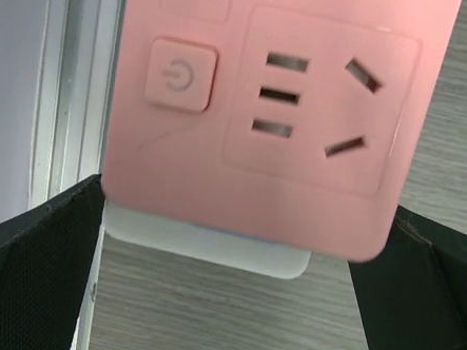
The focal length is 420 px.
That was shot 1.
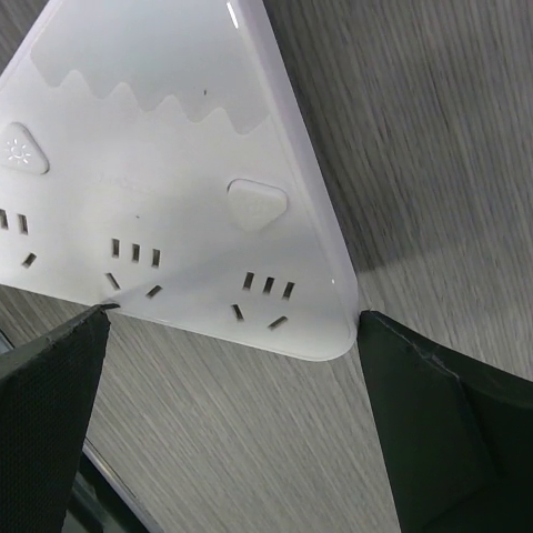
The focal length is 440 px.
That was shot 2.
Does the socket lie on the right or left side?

Left.

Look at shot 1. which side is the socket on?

Right.

